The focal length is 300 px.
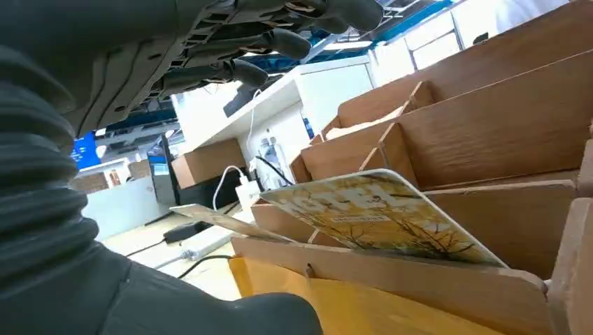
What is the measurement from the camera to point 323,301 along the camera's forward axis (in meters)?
0.15

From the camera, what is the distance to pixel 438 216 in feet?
0.23

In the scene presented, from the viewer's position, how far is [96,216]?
161.3cm

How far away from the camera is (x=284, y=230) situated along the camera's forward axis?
0.726 feet

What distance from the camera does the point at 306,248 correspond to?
144 millimetres

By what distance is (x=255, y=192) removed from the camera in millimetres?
620

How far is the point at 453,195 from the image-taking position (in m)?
0.11

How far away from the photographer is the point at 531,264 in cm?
10.2
